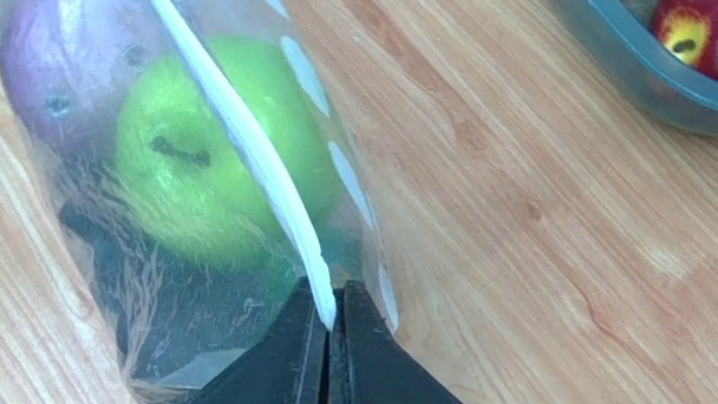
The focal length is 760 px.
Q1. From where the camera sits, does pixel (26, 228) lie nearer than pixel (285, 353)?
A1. Nope.

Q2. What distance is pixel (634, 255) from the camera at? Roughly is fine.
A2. About 15 inches.

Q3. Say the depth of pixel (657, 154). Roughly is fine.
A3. About 15 inches.

